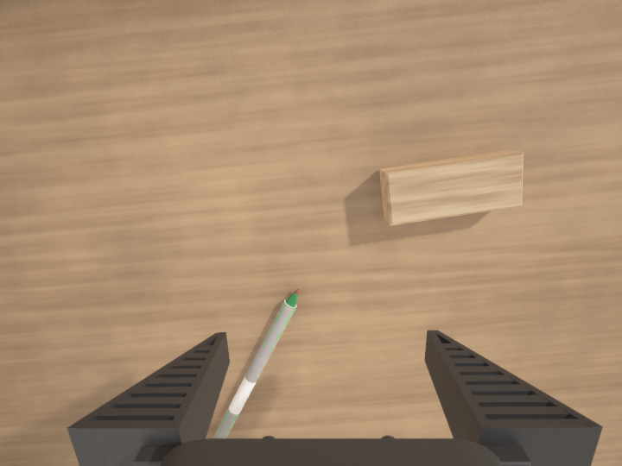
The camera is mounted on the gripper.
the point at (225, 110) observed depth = 196 millimetres
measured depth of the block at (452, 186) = 190 millimetres
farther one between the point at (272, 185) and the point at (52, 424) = The point at (52, 424)
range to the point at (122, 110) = 195 millimetres
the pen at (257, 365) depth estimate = 234 millimetres
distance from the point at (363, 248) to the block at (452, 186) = 63 millimetres
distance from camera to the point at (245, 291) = 227 millimetres
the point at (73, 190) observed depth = 207 millimetres
